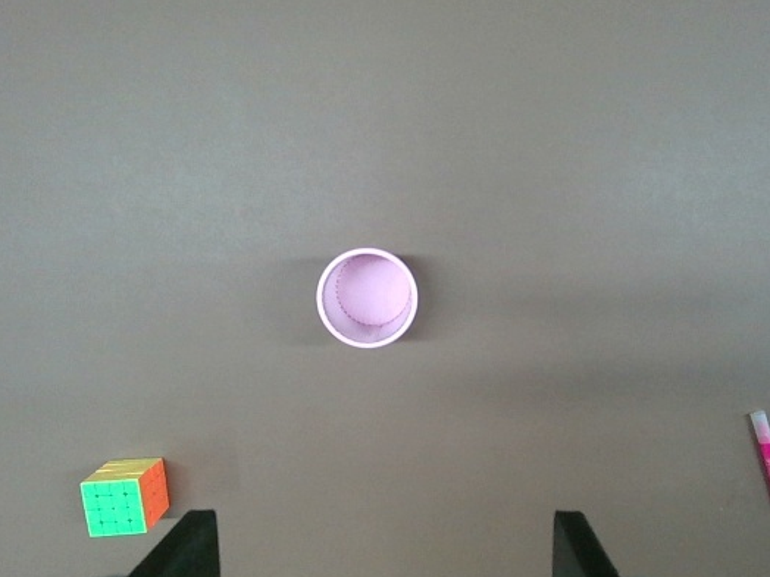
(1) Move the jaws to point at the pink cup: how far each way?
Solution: Left by 0.047 m, then up by 0.065 m
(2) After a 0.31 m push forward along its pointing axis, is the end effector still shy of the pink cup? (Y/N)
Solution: Y
